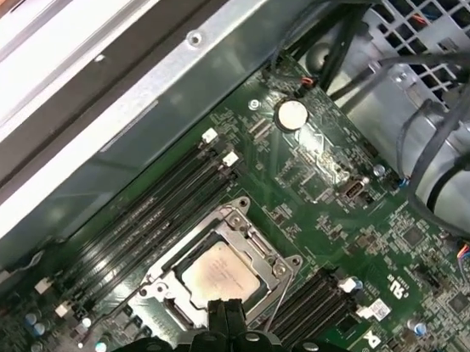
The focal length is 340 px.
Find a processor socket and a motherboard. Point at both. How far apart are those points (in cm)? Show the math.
Processor socket: pixel (223, 260), depth: about 22.9 cm
Motherboard: pixel (272, 203), depth: about 23.8 cm
Offset in the image plane: about 5.1 cm
Depth offset = 23.8 - 22.9 = 0.9 cm
Distance = sqrt(offset in the image plane^2 + depth offset^2) = sqrt(5.1^2 + 0.9^2) = 5.2 cm
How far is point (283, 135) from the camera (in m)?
0.238
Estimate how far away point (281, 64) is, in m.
0.238
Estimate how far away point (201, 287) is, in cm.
22.9
